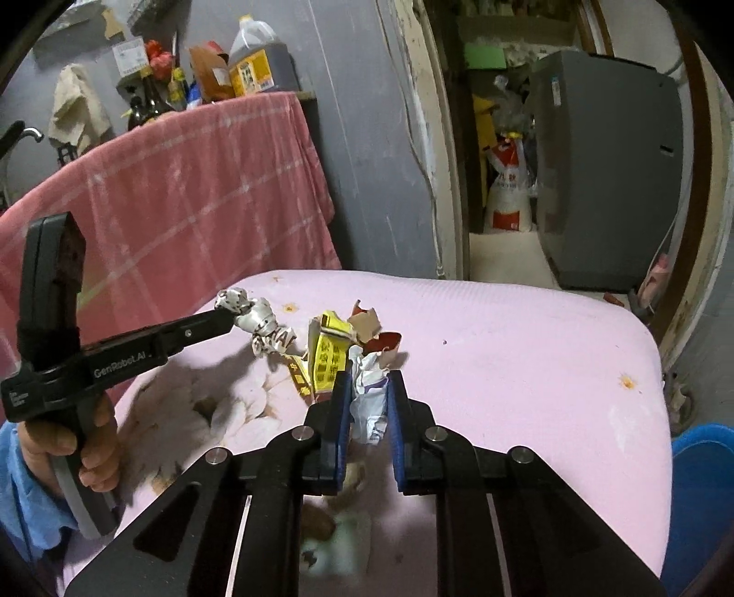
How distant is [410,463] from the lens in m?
0.068

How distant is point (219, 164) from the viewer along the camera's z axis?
0.319 meters

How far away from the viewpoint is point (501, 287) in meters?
0.223

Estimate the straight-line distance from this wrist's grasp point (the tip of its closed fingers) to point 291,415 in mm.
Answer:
75

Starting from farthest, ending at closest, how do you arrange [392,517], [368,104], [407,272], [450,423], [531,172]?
[531,172]
[407,272]
[368,104]
[450,423]
[392,517]

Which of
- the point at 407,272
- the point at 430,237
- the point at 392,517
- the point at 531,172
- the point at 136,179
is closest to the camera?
the point at 392,517

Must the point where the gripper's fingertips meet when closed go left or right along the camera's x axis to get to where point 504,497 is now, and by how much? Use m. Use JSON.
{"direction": "right", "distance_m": 0.038}

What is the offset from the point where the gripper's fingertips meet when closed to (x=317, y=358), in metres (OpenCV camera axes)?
(-0.029, -0.005, 0.036)

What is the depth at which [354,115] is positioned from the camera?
1.557ft

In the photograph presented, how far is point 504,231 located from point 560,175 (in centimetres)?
60.3

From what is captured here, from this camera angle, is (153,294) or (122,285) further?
(153,294)

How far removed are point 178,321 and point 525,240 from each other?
143.2 cm

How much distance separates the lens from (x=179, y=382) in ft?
0.665

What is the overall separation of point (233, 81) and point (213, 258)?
42.4 centimetres

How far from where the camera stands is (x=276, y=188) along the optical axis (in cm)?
42.3

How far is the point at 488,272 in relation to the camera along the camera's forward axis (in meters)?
1.094

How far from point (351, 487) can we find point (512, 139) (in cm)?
150.5

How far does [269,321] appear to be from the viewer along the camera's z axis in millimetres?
198

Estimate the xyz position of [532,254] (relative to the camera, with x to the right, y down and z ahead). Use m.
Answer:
(0.764, -0.233, 1.101)

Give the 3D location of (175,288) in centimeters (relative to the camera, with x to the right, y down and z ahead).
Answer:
(-23.9, -2.2, 30.0)

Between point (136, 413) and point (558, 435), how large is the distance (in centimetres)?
31.4

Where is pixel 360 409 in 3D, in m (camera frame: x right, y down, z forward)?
(-0.002, 0.046, 0.120)

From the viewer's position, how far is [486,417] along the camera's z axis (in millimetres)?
136

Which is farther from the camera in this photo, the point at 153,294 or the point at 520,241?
the point at 520,241

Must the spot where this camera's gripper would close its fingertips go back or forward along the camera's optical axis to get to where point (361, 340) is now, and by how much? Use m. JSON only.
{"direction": "forward", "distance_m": 0.048}

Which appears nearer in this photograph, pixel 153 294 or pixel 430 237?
pixel 153 294

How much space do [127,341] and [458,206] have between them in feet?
2.007
